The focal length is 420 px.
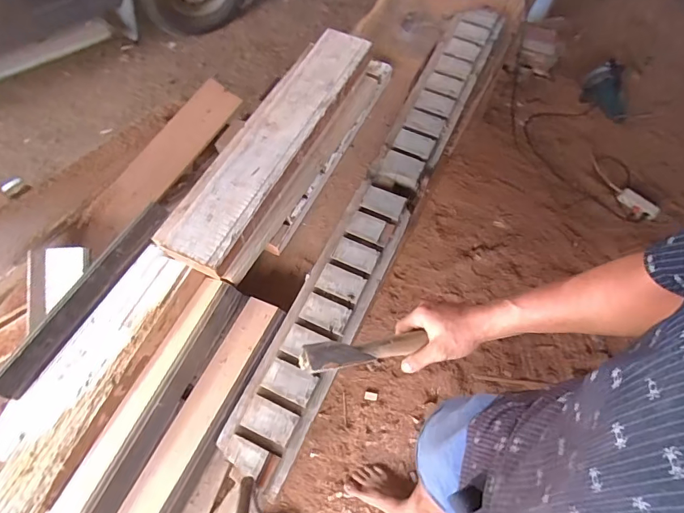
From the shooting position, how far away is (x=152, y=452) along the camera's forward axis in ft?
2.29

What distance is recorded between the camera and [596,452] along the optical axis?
0.862 feet

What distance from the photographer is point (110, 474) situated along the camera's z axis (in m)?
0.67

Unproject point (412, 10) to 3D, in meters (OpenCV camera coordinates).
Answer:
(0.204, -0.710, 1.227)

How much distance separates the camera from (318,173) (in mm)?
939

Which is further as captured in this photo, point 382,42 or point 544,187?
point 544,187

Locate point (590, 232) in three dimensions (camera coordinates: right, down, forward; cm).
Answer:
(99.1, -9.6, 166.3)

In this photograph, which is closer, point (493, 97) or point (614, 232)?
point (614, 232)

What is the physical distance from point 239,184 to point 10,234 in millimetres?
614

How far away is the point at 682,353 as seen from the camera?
0.23 meters

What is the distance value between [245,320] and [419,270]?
37.15 inches

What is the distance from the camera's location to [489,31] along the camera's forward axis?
1113 mm

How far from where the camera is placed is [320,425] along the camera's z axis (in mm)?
1347

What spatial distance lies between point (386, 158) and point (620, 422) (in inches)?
30.25

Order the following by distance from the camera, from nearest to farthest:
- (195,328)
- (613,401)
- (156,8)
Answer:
(613,401) < (195,328) < (156,8)

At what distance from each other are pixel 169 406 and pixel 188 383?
50 millimetres

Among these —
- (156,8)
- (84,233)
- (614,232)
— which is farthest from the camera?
(156,8)

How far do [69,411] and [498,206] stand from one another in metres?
1.53

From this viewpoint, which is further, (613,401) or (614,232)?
(614,232)

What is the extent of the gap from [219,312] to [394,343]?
0.38m

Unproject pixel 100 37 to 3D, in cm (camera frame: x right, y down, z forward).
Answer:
(-116.8, -106.1, 210.5)

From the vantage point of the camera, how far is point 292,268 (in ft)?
2.95

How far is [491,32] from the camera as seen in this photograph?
1.11m
